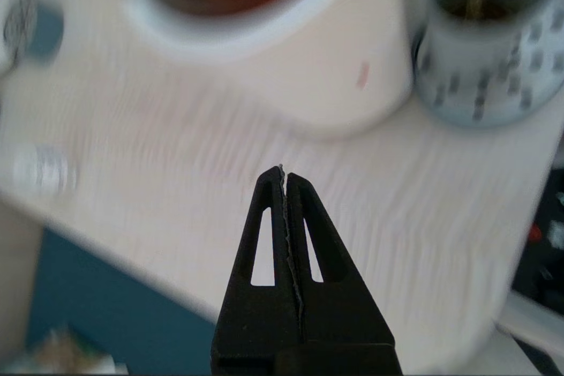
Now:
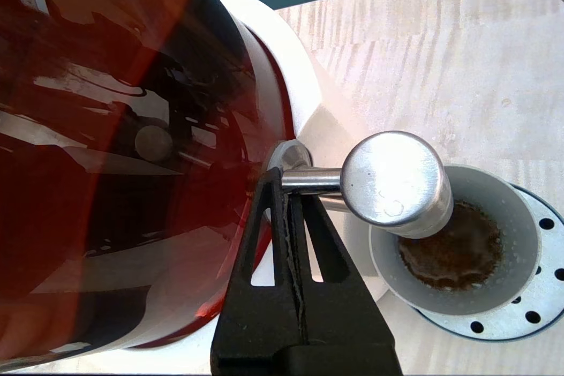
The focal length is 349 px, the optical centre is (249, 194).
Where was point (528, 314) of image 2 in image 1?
[523, 99]
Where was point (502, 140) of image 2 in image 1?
out of view
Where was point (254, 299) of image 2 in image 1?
on the gripper
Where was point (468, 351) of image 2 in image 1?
[462, 145]
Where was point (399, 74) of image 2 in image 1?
out of view
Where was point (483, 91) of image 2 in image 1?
out of view
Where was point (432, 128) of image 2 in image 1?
out of view
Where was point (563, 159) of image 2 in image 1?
out of view
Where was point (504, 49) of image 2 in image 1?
out of view
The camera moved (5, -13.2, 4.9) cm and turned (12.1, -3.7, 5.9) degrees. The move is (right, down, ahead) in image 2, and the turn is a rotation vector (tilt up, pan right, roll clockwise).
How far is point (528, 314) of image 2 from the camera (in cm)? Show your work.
Match in image 1: (523, 99)
Lens distortion: small
With the camera's turn undone = (523, 99) rotated by (-12.1, 3.7, -5.9) degrees = (540, 143)
Disparity in y = 143 − 314 = -171 px
Pixels from centre = 143 − 194 = -51 px
Depth = (focal length × move down − pixels from centre × move ahead) / disparity = (349 × (-13.2) − (-51) × 4.9) / (-171) = (-4606.8 − (-249.9)) / (-171) = -4356.9 / (-171) = 25.5 cm
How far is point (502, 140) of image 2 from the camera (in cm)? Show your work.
Match in image 1: out of view, so can't triangulate
Estimated depth ≈ 31.8 cm
